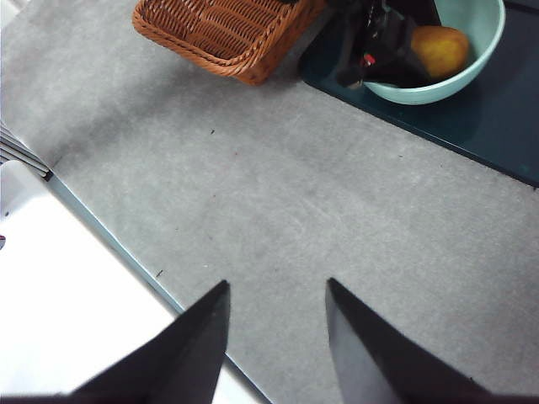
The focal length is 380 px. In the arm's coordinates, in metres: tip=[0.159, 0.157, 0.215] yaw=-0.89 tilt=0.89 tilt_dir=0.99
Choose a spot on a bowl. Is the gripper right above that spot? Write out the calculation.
Bowl: pixel (480, 18)
Spot straight below the gripper: (365, 348)
Offset right in the picture ≈ 0.125 m
Offset up in the picture ≈ 0.248 m
Picture right, in the arm's axes = (cos(yaw), sin(yaw)) = (cos(-0.89), sin(-0.89)) = (0.629, -0.777)
Picture up, in the arm's axes = (-sin(yaw), cos(yaw)) = (0.777, 0.629)
Move = offset right × picture right + offset up × picture up = 0.125 × (0.629, -0.777) + 0.248 × (0.777, 0.629) = (0.271, 0.059) m
Target = tip + move = (0.159, 0.157) + (0.271, 0.059) = (0.430, 0.216) m
Distance to move = √(0.271² + 0.059²) = 0.277 m
Lined up (within 0.02 m)? 0.277 ≥ 0.02, so no
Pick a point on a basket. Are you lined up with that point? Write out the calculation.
Basket: pixel (238, 38)
Spot straight below the gripper: (365, 348)
Offset right in the picture ≈ -0.106 m
Offset up in the picture ≈ 0.333 m
Picture right, in the arm's axes = (cos(yaw), sin(yaw)) = (cos(-0.89), sin(-0.89)) = (0.629, -0.777)
Picture up, in the arm's axes = (-sin(yaw), cos(yaw)) = (0.777, 0.629)
Move = offset right × picture right + offset up × picture up = -0.106 × (0.629, -0.777) + 0.333 × (0.777, 0.629) = (0.192, 0.292) m
Target = tip + move = (0.159, 0.157) + (0.192, 0.292) = (0.351, 0.449) m
Distance to move = √(0.192² + 0.292²) = 0.349 m
Lined up (within 0.02 m)? 0.349 ≥ 0.02, so no
